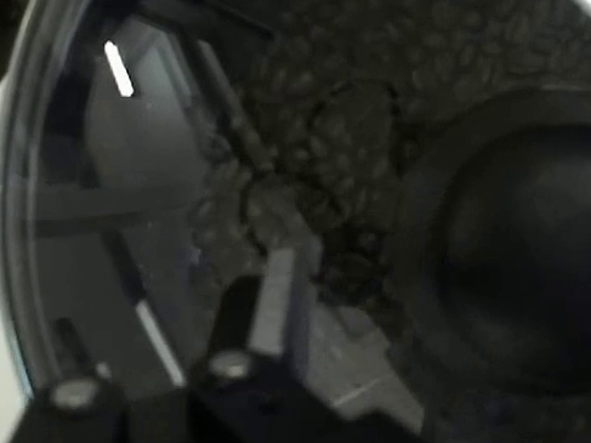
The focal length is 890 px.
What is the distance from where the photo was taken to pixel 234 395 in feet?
0.373

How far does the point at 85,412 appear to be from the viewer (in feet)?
0.358

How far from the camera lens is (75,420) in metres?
0.108

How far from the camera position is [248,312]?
139mm

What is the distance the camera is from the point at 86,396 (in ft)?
0.367

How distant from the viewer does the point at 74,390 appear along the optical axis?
11.2cm
